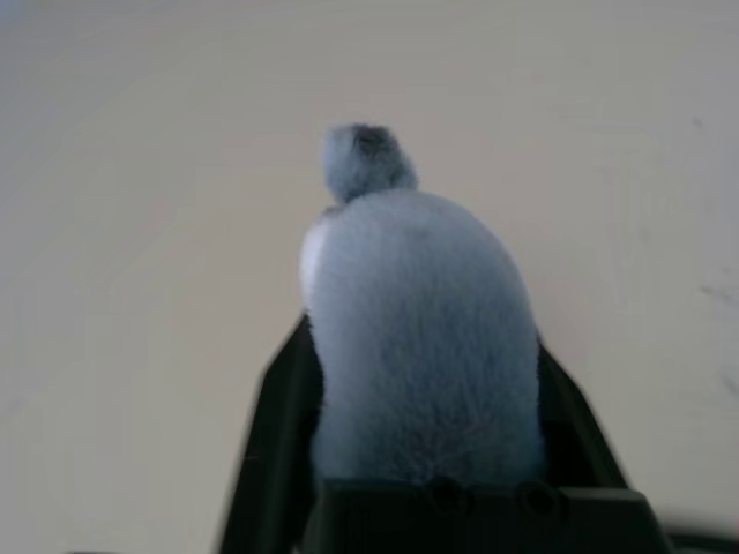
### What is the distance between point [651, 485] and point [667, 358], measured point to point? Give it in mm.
55 mm.

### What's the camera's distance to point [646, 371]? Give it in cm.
20.1 cm.

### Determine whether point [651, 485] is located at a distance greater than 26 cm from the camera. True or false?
False.

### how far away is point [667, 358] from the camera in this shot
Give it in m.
0.200 m.

